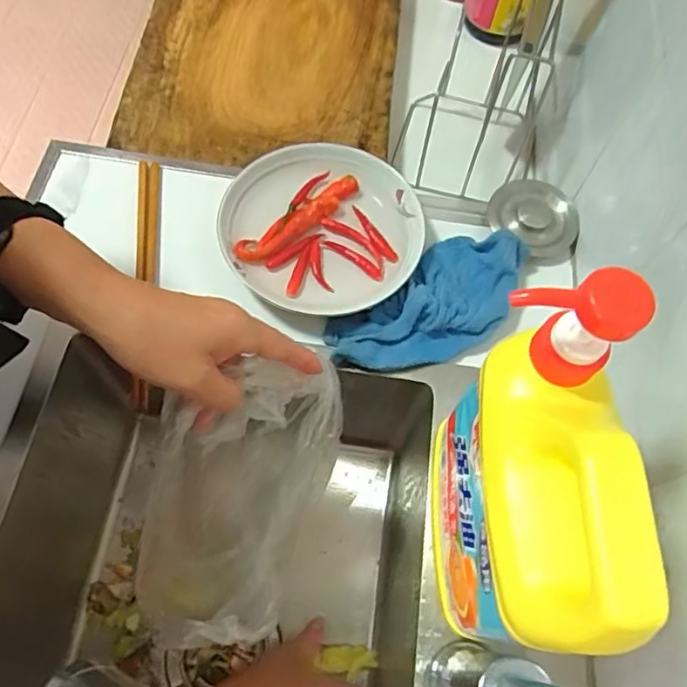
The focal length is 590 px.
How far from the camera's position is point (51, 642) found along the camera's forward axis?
570mm

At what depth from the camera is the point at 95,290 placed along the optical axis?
32.2cm

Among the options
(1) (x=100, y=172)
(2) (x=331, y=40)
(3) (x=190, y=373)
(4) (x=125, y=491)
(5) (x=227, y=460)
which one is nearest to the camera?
(3) (x=190, y=373)

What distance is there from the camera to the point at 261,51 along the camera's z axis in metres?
0.74

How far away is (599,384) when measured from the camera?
0.928 ft

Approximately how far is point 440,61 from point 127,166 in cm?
56.7

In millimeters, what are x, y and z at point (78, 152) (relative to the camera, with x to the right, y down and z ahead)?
(-256, -185, 566)

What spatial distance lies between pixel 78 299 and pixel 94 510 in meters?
0.35

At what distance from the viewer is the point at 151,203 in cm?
57.8

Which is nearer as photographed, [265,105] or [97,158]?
[97,158]

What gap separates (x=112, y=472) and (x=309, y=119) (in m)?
0.45

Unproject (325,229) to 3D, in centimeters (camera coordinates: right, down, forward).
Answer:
(-1.6, -10.2, 52.4)

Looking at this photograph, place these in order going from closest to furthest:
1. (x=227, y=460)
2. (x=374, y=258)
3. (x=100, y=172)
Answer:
(x=227, y=460) → (x=374, y=258) → (x=100, y=172)

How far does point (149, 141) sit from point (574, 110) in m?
0.50

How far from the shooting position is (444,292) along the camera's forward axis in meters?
0.49

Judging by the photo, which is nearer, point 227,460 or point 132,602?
point 227,460

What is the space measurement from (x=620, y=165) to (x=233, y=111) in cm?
42.4

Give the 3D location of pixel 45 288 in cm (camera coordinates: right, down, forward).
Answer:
(-16.2, -3.0, 31.9)

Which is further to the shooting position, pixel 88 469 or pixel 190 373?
pixel 88 469

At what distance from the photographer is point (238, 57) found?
2.392ft

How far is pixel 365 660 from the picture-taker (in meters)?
0.56

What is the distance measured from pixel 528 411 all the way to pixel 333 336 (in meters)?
0.25

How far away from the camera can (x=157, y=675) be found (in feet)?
1.83
